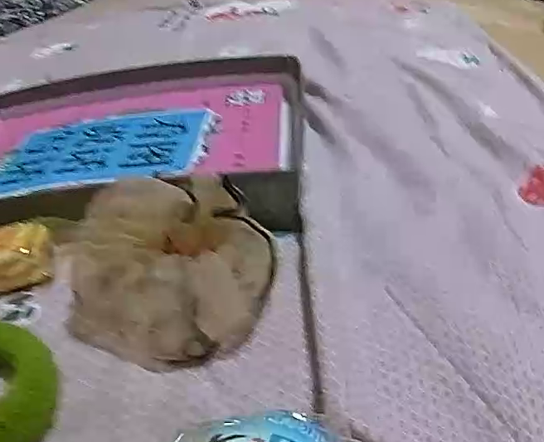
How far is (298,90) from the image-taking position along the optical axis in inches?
15.12

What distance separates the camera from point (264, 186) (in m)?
0.268

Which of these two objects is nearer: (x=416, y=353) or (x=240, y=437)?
(x=240, y=437)

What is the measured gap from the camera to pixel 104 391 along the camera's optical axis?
0.172 meters

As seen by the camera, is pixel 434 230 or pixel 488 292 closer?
pixel 488 292

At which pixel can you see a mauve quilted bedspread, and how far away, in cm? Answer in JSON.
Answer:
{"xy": [528, 331], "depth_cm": 18.9}

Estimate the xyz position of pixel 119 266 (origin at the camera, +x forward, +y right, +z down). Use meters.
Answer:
(0.193, -0.059, 0.016)

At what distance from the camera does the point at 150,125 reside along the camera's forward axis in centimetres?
40.7

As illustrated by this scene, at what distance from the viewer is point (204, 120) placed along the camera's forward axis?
405 mm

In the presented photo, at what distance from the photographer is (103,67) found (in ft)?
1.803

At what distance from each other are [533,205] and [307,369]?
7.31 inches

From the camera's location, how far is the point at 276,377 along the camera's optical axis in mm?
176

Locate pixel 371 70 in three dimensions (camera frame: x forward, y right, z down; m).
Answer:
(0.484, 0.097, -0.153)

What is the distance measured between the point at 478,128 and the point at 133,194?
0.280 metres

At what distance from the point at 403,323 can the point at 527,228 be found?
0.113 meters

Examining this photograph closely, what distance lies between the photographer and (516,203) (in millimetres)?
278

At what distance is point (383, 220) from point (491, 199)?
0.241 ft

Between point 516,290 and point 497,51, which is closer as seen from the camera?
point 516,290
